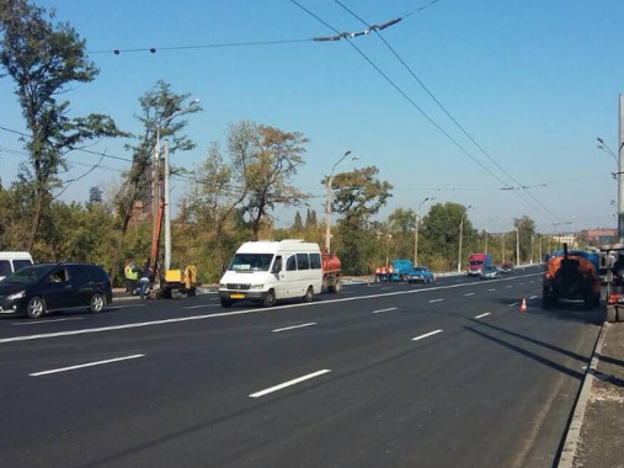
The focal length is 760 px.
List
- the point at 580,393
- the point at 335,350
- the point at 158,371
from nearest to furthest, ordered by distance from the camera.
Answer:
the point at 580,393 → the point at 158,371 → the point at 335,350

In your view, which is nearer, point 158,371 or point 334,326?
point 158,371

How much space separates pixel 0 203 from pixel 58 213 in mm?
3195

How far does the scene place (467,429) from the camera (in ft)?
27.7

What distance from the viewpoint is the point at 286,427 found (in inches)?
328

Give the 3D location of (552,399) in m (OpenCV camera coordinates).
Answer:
(3.31, 2.29, 10.33)

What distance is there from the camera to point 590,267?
2908cm

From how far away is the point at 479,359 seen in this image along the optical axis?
47.0ft

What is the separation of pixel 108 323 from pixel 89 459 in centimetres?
1441

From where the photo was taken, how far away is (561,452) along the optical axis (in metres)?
7.06

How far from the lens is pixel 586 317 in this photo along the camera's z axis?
2554 cm

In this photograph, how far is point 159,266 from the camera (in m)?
41.2

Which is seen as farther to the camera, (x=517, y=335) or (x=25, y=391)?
(x=517, y=335)

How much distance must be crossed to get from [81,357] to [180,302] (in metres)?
18.3

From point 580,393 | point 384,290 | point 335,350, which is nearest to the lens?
point 580,393

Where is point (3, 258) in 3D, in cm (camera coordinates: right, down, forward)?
(-1003, 78, 2550)

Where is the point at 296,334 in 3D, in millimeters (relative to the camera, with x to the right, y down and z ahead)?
(-378, 2409, 18353)

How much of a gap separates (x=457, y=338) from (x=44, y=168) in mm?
27769

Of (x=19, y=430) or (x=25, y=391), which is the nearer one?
(x=19, y=430)

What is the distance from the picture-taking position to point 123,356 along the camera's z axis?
1393cm

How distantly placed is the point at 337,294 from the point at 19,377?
27.9 metres

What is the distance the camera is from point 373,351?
1521 cm

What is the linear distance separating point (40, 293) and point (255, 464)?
57.3 ft
